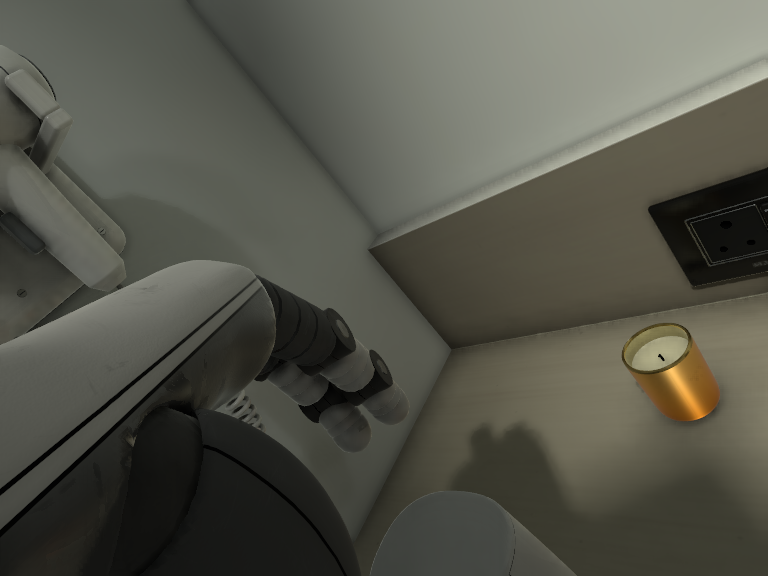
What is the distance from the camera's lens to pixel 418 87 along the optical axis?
49.4cm

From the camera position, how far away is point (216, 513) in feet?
0.303

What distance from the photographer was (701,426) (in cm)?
38.9

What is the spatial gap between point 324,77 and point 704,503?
0.486m

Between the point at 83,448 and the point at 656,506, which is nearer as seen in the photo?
the point at 83,448

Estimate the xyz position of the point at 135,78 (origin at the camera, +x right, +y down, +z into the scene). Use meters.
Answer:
(-0.233, -0.196, 0.493)

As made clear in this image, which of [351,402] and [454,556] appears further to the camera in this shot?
[351,402]

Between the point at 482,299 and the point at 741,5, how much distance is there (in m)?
0.348

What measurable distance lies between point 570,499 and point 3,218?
446 millimetres

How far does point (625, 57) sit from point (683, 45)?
0.038 m

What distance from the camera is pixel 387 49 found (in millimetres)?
482

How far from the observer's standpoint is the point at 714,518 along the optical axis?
336mm

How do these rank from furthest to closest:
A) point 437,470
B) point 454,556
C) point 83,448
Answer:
point 437,470, point 454,556, point 83,448

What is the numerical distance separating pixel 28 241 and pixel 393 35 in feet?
1.098

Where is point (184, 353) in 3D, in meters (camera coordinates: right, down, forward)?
(-0.043, 0.014, 0.113)

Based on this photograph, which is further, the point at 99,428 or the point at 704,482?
the point at 704,482

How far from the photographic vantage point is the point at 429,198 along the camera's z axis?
0.580m

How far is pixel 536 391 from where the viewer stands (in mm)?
531

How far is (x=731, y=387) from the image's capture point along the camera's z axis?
0.397 meters

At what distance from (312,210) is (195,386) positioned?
497mm

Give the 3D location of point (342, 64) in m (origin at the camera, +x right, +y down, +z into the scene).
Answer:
(-0.041, -0.219, 0.515)

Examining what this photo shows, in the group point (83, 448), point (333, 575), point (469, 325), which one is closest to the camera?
point (83, 448)

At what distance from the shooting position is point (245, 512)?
95 mm
